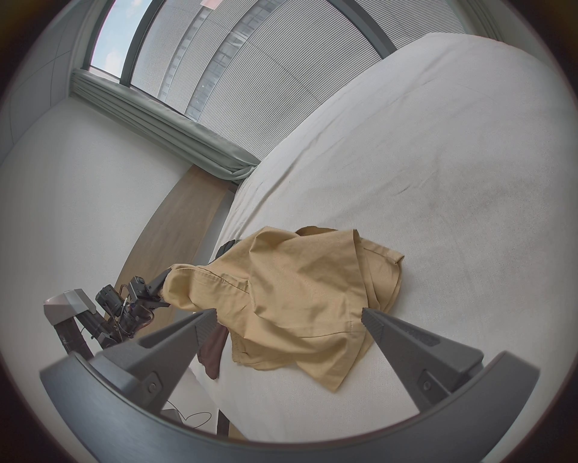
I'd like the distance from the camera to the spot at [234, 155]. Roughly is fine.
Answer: Depth: 118 cm.
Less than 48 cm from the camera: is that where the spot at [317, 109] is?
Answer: no
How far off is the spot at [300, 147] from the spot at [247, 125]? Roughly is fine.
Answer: Looks like 78 cm.
